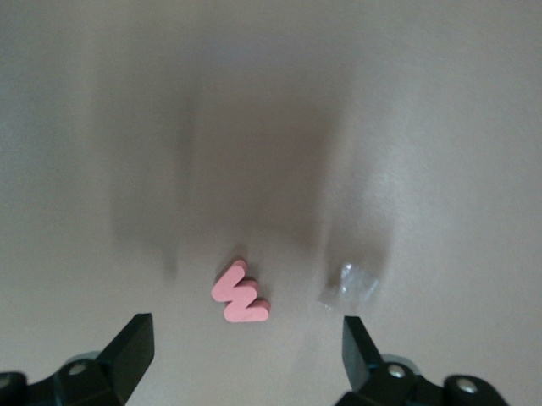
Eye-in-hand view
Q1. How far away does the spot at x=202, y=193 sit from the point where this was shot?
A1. 18.2cm.

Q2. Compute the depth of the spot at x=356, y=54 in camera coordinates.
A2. 16.0cm.

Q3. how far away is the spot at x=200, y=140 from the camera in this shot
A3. 17.6cm.

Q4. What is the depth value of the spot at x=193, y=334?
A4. 20.1cm.

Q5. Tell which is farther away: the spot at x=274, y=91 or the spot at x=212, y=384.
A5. The spot at x=212, y=384.

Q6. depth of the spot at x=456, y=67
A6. 15.7cm.

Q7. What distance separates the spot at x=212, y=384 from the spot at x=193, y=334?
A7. 3.6cm.

